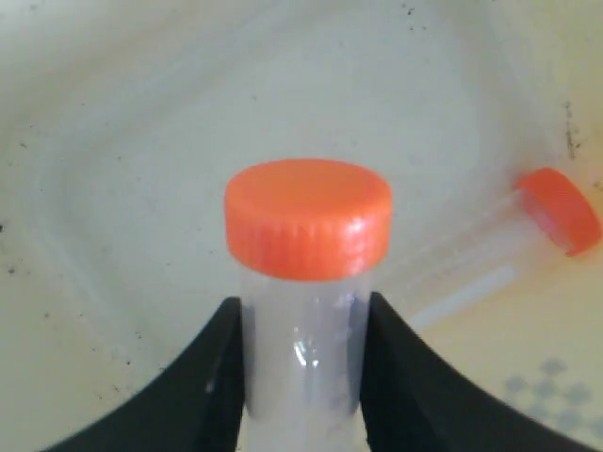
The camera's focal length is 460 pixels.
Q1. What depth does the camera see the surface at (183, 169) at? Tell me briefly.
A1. Somewhere near 19.7 cm.

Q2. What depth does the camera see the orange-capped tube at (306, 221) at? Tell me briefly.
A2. Somewhere near 8.6 cm.

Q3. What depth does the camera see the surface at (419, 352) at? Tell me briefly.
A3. Somewhere near 8.8 cm.

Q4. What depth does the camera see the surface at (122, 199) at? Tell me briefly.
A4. Somewhere near 20.1 cm.

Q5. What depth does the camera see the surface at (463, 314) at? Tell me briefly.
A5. Somewhere near 20.9 cm.

